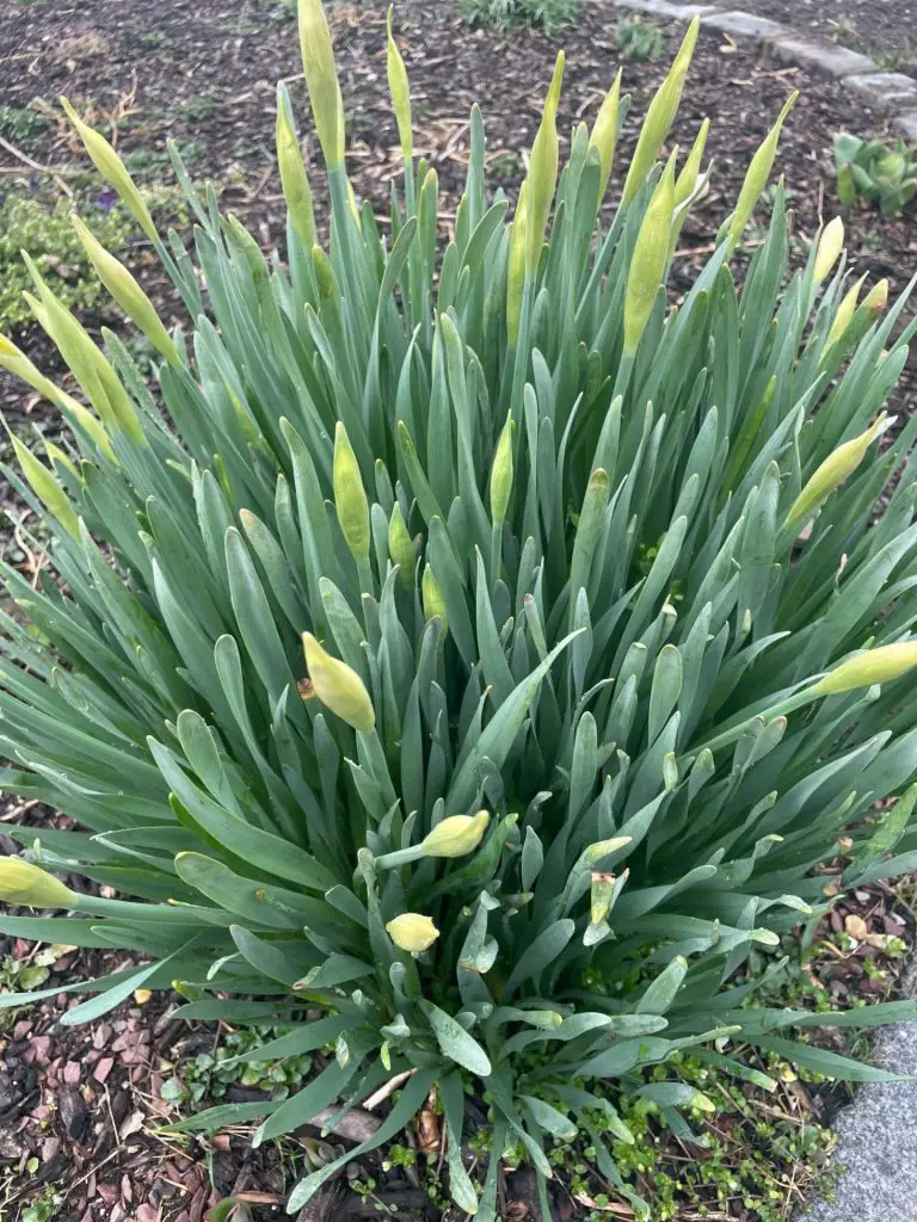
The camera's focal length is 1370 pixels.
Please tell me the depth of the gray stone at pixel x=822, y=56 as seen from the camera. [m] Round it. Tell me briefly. Roughly 2.5 m.
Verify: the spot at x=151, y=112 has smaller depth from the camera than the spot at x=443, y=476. no
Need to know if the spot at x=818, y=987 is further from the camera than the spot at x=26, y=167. no
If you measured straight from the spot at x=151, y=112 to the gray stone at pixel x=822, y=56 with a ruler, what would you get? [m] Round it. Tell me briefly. Roughly 1.2 m in a straight line.
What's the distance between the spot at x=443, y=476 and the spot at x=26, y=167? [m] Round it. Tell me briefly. About 1.3 m apart.
